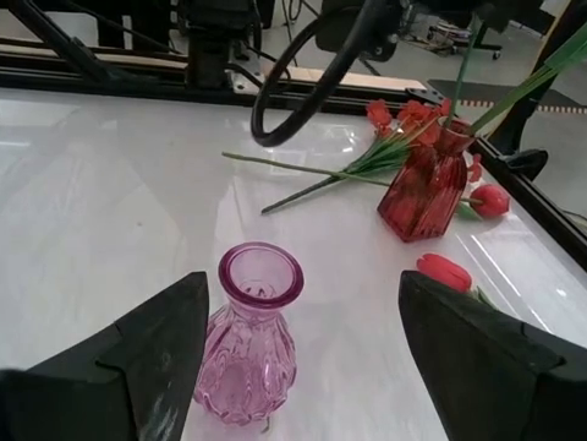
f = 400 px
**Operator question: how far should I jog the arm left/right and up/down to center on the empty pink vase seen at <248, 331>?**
left: 2.0 cm, down: 5.6 cm

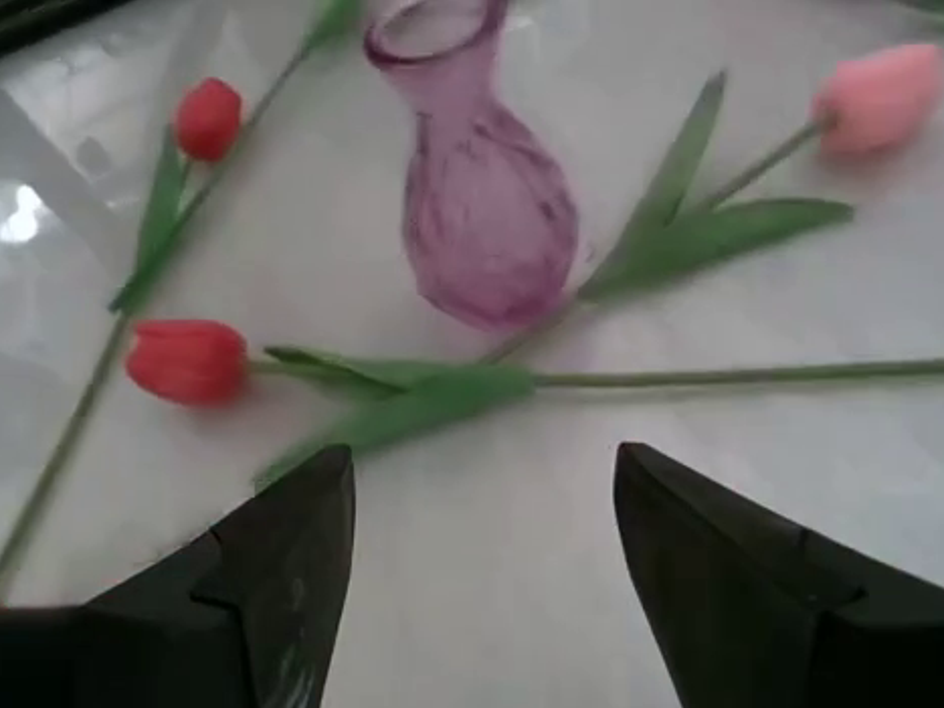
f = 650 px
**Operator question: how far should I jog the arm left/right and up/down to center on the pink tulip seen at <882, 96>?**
right: 14.8 cm, up: 6.4 cm

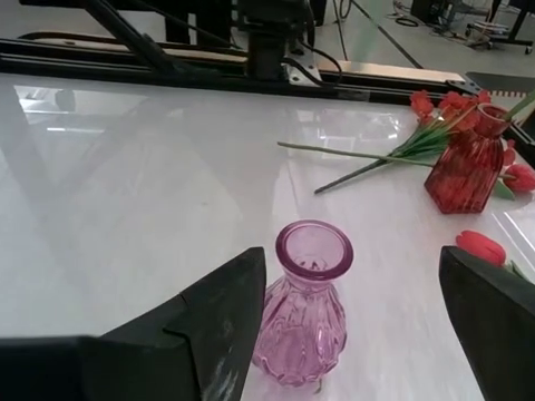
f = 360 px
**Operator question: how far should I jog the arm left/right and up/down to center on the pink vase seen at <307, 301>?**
left: 1.7 cm, down: 5.7 cm

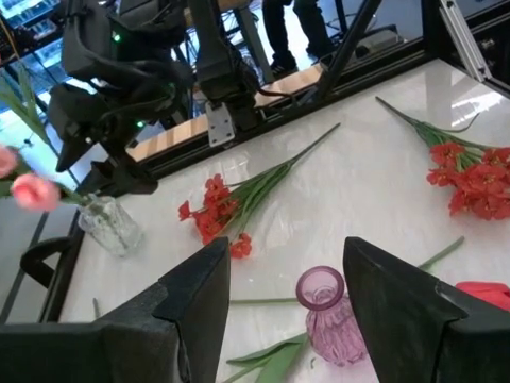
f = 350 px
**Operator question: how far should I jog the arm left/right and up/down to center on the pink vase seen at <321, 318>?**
right: 4.3 cm, down: 13.5 cm

